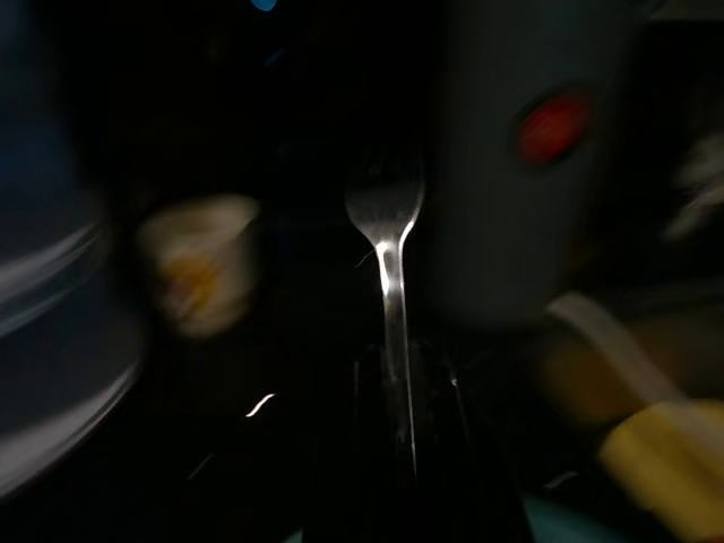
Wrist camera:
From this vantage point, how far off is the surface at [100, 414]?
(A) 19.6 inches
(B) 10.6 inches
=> (B)
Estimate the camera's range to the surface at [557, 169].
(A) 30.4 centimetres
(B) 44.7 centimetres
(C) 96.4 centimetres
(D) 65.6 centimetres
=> (A)
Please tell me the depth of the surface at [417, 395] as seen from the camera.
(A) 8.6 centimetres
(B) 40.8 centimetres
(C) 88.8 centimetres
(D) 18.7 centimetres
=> (A)
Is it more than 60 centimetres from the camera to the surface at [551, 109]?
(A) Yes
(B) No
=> (B)
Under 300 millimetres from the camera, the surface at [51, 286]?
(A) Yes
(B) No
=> (A)
